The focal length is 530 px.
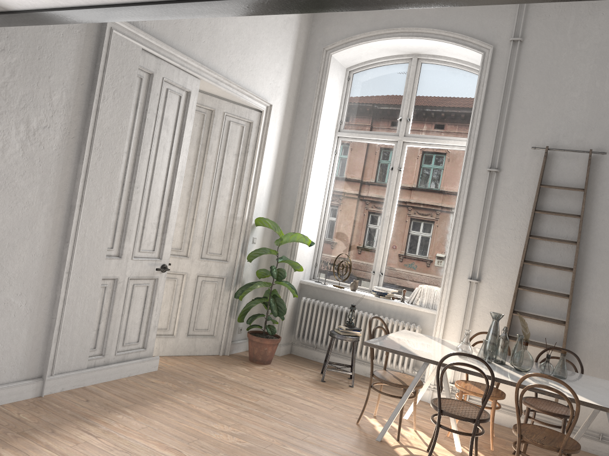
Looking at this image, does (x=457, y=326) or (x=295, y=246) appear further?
(x=295, y=246)

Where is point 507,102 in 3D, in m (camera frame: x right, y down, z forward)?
(2.09, -1.35, 5.44)

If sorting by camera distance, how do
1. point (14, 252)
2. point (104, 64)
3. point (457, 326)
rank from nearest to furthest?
point (14, 252)
point (104, 64)
point (457, 326)

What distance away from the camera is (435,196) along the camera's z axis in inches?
245

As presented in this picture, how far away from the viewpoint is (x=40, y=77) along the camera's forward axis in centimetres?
360

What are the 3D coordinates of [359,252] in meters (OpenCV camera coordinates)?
(0.69, 0.25, 6.61)

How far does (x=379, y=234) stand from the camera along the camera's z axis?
6489 millimetres

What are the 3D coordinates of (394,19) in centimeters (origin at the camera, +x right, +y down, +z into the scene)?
(103, -246, 609)

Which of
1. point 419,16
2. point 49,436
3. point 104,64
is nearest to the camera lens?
point 49,436

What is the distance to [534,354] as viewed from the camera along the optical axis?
203 inches

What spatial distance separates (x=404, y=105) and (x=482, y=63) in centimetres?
112

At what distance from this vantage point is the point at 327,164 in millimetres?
6785

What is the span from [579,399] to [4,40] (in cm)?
439

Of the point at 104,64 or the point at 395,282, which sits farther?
the point at 395,282

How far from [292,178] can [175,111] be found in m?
2.06

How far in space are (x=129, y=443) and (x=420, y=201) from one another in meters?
4.20

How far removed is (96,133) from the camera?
13.3ft

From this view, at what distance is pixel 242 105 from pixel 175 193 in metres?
1.45

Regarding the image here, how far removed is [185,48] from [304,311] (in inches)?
130

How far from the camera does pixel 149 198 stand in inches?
185

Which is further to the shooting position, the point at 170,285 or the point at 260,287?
the point at 260,287

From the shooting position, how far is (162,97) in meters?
4.66

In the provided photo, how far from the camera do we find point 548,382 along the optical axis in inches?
153
